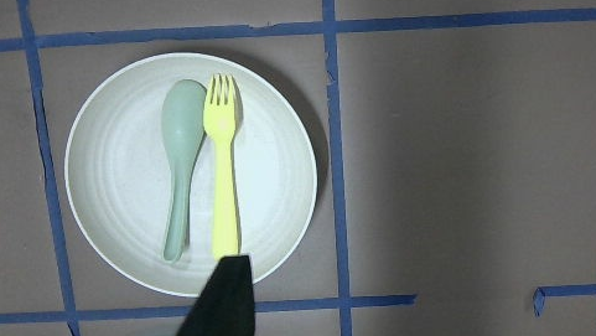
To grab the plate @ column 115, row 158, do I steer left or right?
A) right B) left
B
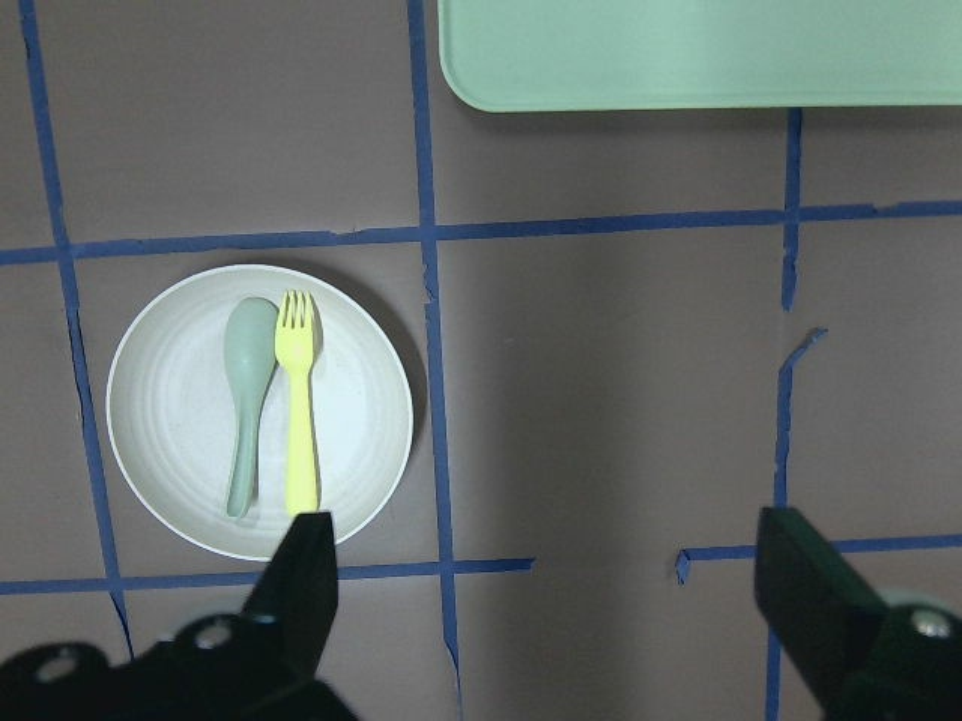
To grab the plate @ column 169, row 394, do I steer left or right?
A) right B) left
B
